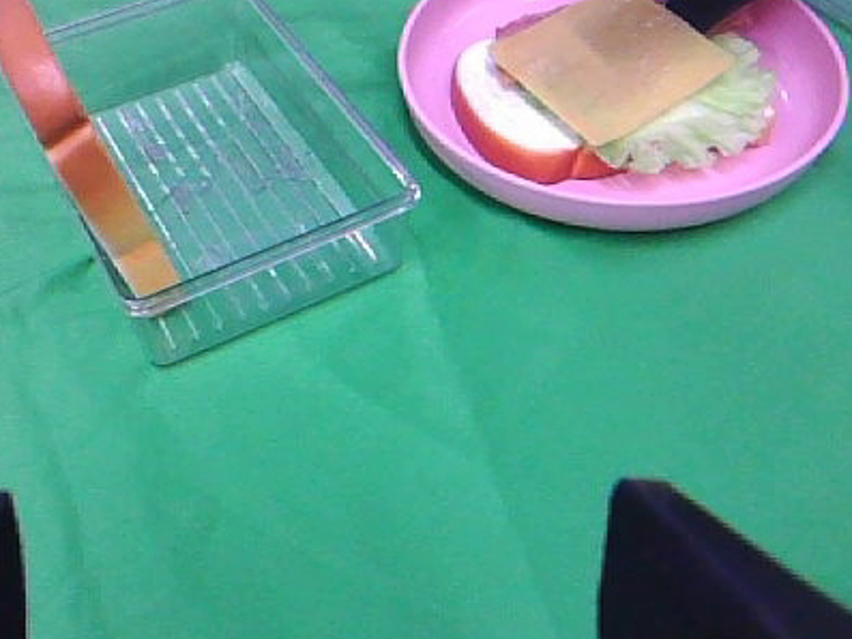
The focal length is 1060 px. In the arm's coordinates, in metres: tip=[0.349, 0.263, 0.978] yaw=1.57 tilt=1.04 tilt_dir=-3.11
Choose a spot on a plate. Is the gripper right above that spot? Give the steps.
Plate: at (634, 213)
Spot straight below the gripper: below the picture
Gap right in the picture ≈ 0.135 m
Gap up in the picture ≈ 0.260 m
Picture right, in the arm's axes = (cos(yaw), sin(yaw)) = (cos(1.57), sin(1.57)) = (0.001, 1.000)
Picture up, in the arm's axes = (-sin(yaw), cos(yaw)) = (-1.000, 0.001)
Move = gap right * picture right + gap up * picture up = 0.135 * (0.001, 1.000) + 0.260 * (-1.000, 0.001) = (-0.260, 0.135) m
New position = tip + move = (0.349, 0.263) + (-0.260, 0.135) = (0.089, 0.398) m
Length of the move = sqrt((-0.260)^2 + 0.135^2) = 0.293 m
Lined up (within 0.02 m)? 0.293 >= 0.02, so no
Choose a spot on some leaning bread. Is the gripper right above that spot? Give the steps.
Leaning bread: at (65, 136)
Spot straight below the gripper: below the picture
Gap right in the picture ≈ -0.091 m
Gap up in the picture ≈ 0.230 m
Picture right, in the arm's axes = (cos(yaw), sin(yaw)) = (cos(1.57), sin(1.57)) = (0.001, 1.000)
Picture up, in the arm's axes = (-sin(yaw), cos(yaw)) = (-1.000, 0.001)
Move = gap right * picture right + gap up * picture up = -0.091 * (0.001, 1.000) + 0.230 * (-1.000, 0.001) = (-0.230, -0.091) m
New position = tip + move = (0.349, 0.263) + (-0.230, -0.091) = (0.119, 0.172) m
Length of the move = sqrt((-0.230)^2 + (-0.091)^2) = 0.247 m
Lined up (within 0.02 m)? 0.247 >= 0.02, so no
